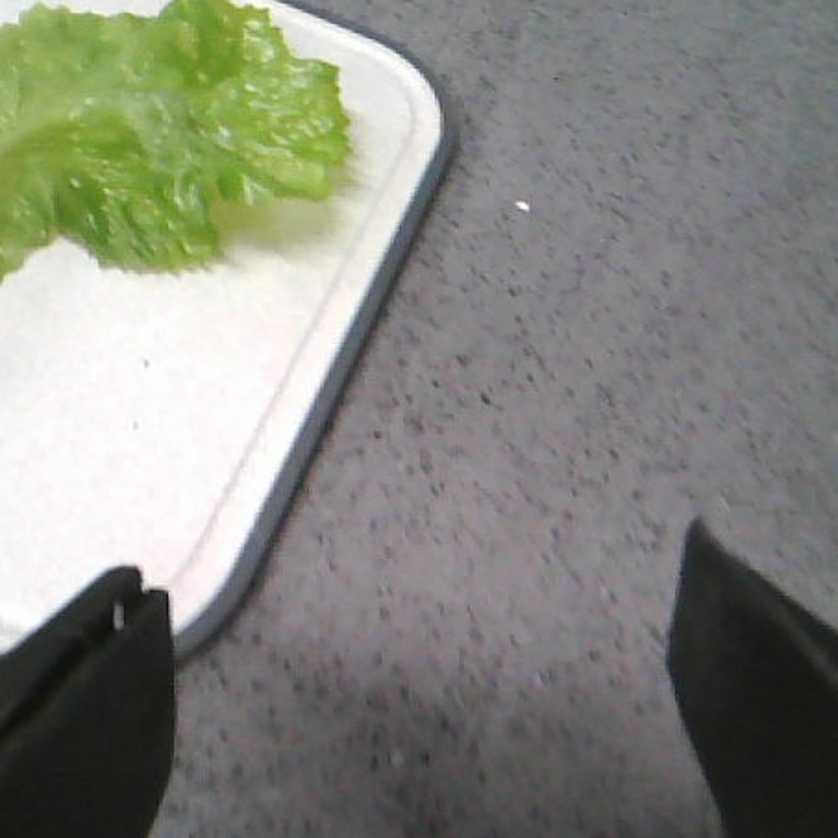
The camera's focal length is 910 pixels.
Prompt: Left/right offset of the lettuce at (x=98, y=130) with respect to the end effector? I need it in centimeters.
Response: Left: 9.4cm

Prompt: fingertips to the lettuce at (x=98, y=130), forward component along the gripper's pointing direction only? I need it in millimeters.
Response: About 184mm

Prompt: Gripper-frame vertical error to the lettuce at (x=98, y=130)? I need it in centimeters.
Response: Up: 4.4cm

